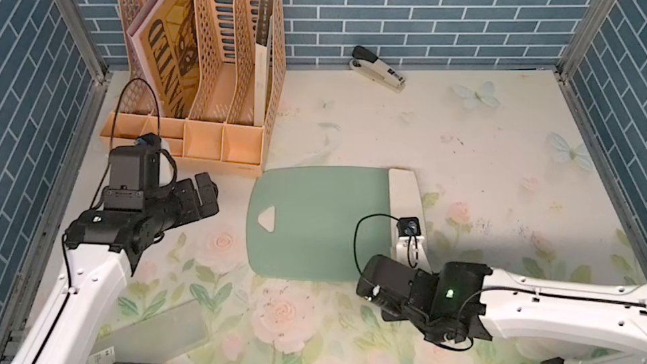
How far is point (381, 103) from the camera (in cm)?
116.5
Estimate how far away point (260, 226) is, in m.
0.966
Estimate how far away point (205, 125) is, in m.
1.027
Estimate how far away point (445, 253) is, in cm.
93.8
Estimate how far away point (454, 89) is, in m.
1.203
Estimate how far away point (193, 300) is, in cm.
86.4
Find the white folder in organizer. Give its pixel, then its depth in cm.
(260, 49), 85.2 cm
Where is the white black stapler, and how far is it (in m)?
(363, 61), 1.197 m
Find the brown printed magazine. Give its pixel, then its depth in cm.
(164, 36), 95.4 cm
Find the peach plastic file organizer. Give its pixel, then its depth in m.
(218, 129), 0.998 m
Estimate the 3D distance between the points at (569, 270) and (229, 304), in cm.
62.4
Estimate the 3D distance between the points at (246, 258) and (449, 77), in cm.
67.5
